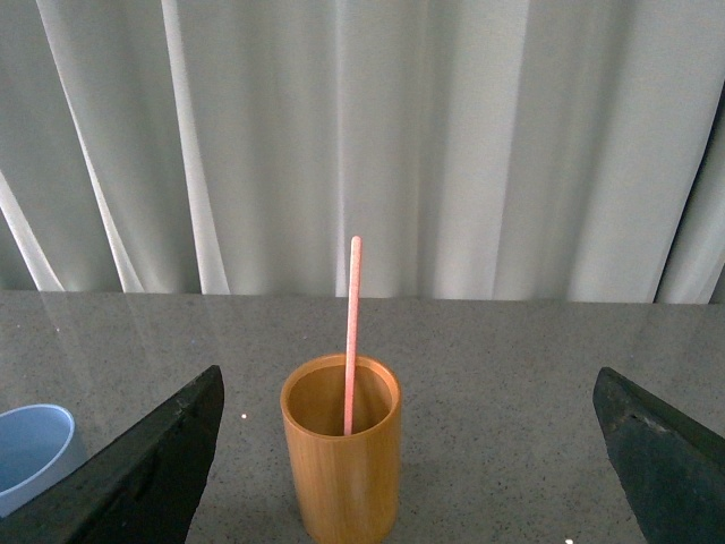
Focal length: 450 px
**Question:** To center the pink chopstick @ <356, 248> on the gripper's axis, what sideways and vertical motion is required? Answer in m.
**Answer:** Move 0.014 m to the left and 0.077 m down.

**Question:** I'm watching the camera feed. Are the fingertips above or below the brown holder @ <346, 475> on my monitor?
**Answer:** In the image, the fingertips are above the brown holder @ <346, 475>.

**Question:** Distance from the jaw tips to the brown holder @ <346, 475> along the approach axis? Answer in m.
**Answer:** Roughly 0.114 m ahead of the tips.

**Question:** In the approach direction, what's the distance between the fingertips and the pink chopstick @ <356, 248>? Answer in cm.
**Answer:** Looks like 22.0 cm.

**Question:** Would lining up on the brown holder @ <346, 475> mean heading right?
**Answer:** nope

